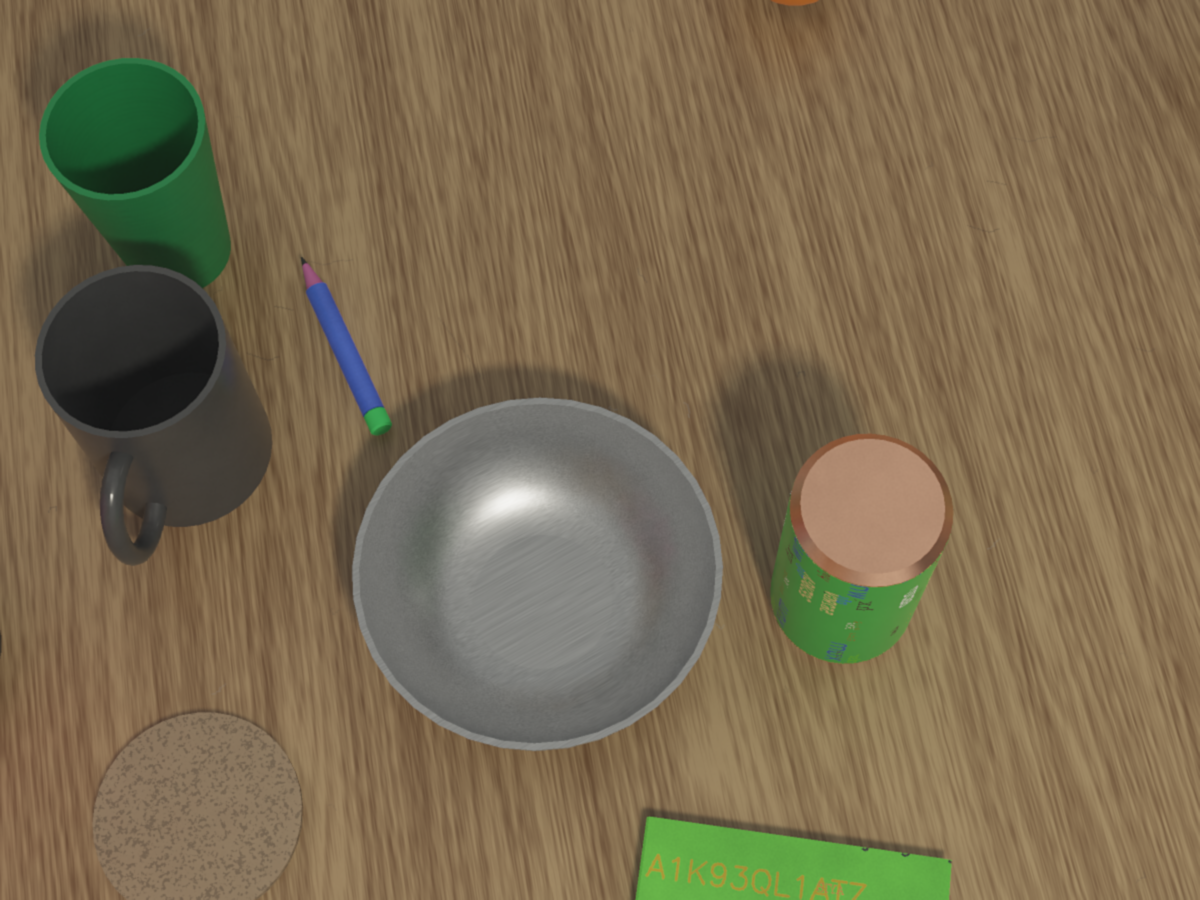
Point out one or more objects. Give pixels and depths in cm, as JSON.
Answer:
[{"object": "mug", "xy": [142, 378], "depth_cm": 89.0}, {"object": "bowl", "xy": [537, 574], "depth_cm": 85.8}]

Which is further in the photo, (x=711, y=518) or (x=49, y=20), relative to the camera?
(x=49, y=20)

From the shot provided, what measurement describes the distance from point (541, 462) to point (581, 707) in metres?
0.12

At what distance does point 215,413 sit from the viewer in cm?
79.6

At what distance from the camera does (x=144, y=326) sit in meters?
0.85

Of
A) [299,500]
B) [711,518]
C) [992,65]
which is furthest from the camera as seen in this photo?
[992,65]

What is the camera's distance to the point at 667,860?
2.629ft

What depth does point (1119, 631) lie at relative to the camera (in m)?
0.85

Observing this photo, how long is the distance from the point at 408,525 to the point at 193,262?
0.17m

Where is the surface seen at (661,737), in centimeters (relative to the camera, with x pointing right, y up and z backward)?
(2.8, -13.0, -83.2)

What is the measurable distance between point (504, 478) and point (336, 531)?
0.276 ft

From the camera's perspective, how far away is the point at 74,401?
32.84 inches

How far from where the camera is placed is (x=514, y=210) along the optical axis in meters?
0.94

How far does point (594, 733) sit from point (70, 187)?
1.090ft

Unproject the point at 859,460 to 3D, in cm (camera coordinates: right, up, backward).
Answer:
(10.6, -0.4, -75.0)

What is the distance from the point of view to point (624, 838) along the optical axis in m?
0.81

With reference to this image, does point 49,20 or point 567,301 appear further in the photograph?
point 49,20

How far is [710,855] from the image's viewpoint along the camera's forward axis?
31.57 inches
